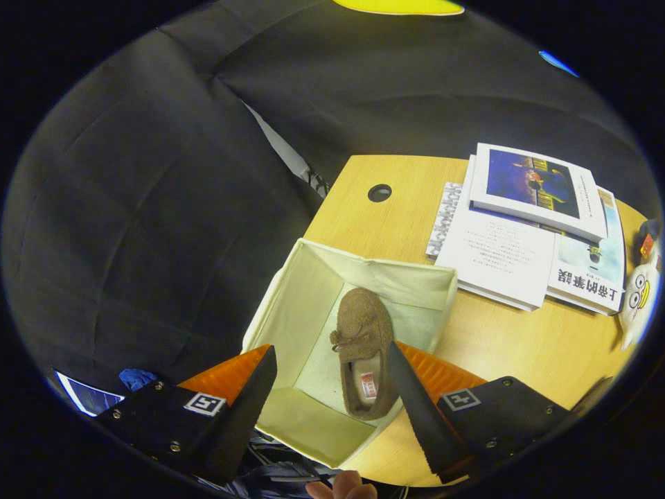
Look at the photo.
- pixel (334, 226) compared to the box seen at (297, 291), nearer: The box seen at (297, 291).
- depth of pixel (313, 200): 981 mm.
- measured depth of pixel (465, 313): 285 mm.
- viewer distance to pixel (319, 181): 962 mm.
